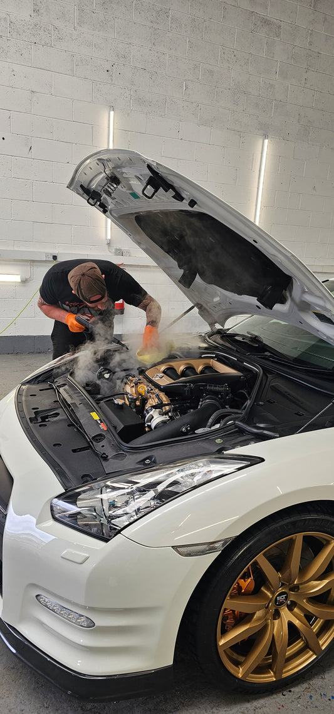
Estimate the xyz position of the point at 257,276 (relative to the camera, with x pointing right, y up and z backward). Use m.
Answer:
(0.37, 0.33, -1.84)

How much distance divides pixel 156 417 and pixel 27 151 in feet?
13.8

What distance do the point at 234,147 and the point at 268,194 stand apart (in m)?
0.79

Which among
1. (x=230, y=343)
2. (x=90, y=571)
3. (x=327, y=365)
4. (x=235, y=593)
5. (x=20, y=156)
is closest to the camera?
(x=90, y=571)

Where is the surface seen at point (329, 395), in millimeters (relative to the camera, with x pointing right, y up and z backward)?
(597, -141, -1669)

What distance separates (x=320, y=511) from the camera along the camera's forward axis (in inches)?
51.5

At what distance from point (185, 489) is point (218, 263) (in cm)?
116

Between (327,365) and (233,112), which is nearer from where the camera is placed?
(327,365)

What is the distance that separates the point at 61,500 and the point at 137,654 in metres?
0.42

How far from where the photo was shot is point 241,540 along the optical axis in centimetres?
120

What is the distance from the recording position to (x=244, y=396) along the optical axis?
188cm

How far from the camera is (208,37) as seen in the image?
530 centimetres

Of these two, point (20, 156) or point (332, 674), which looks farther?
point (20, 156)

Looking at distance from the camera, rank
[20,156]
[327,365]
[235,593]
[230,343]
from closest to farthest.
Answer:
[235,593]
[327,365]
[230,343]
[20,156]

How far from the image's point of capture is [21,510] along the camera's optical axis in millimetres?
1269

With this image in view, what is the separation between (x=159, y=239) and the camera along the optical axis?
88.1 inches

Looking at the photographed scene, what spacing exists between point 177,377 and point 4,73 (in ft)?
13.8

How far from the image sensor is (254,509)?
3.85 feet

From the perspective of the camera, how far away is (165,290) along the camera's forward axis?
5.92 m

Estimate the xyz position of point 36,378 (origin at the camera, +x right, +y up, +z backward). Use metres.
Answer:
(-0.63, -0.10, -2.21)

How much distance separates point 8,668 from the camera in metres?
1.42

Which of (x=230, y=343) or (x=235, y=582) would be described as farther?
(x=230, y=343)

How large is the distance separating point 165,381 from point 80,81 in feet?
14.2
